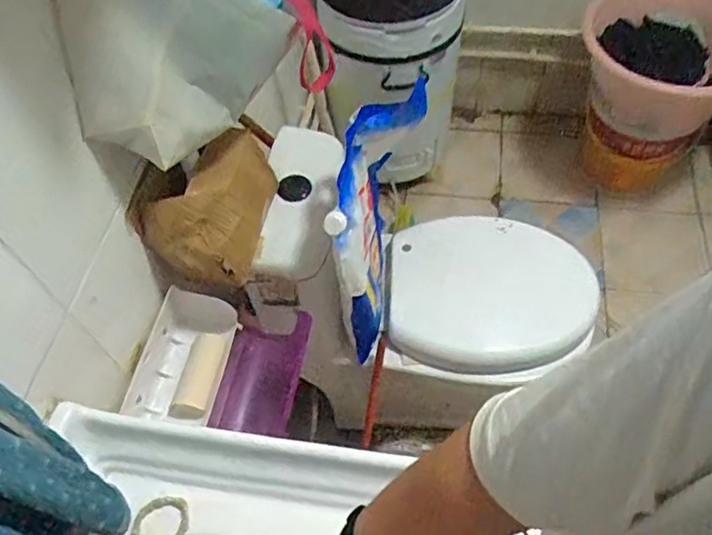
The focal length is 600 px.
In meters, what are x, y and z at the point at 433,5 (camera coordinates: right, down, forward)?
(0.195, -0.661, 1.509)

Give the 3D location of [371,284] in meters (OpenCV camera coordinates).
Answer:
(0.027, 0.030, 1.054)

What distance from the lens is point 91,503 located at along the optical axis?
552mm

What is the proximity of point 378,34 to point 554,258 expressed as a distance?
1.975 feet

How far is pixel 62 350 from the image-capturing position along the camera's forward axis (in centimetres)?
69.6

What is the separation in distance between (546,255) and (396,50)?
0.551m

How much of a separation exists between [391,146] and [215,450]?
1.047 metres

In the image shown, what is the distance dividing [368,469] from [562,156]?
1198 mm

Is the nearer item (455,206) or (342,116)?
(342,116)

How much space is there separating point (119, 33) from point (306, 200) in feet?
1.323

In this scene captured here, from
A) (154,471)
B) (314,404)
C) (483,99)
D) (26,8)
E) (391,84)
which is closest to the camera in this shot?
(26,8)

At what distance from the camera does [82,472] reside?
21.59 inches

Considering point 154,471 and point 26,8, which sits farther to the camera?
point 154,471

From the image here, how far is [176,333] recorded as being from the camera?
3.047 ft

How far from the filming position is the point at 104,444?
2.226ft

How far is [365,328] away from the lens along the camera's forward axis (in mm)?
1056

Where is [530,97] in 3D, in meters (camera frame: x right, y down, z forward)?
(0.510, -0.496, 1.745)

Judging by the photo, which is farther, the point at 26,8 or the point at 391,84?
the point at 391,84

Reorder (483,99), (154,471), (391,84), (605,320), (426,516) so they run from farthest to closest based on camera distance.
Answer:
(483,99), (605,320), (391,84), (154,471), (426,516)

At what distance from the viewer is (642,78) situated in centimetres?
115.1

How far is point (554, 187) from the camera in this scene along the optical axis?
1.682 metres

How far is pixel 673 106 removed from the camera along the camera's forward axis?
1.231 meters

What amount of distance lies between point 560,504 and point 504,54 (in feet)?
4.966
